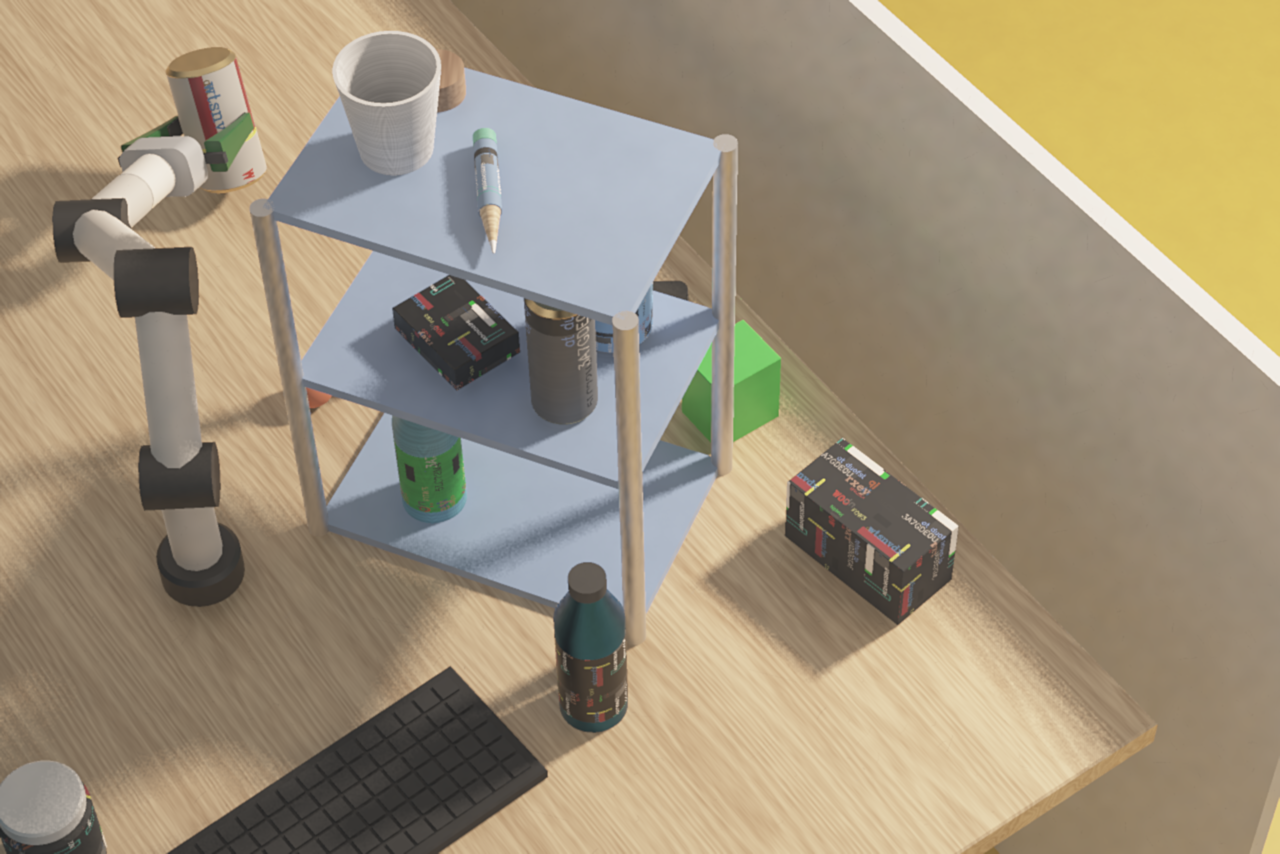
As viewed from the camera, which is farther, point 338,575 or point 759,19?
point 759,19

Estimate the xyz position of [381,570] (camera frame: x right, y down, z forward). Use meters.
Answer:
(-0.219, 0.121, 2.317)

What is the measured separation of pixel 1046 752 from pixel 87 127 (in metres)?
1.123

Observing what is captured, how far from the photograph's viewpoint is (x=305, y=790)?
216.6cm

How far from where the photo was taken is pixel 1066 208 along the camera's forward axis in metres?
2.284

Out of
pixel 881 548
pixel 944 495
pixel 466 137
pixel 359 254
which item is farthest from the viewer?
pixel 944 495

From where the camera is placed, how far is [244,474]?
2.384m

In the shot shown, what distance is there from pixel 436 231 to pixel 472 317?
17.8 centimetres

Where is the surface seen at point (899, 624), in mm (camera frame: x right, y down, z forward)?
(215, 164, 2274)

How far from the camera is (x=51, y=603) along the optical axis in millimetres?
2301

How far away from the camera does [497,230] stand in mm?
2005

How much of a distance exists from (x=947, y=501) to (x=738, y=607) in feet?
1.654

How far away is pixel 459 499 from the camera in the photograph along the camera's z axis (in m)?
2.329

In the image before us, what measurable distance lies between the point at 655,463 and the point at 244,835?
491 millimetres

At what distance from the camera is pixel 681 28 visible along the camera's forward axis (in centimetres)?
273.8

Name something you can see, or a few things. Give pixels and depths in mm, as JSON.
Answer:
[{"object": "can", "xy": [561, 363], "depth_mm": 2088}]

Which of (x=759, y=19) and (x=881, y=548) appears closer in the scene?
(x=881, y=548)

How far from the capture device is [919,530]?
2.238 meters
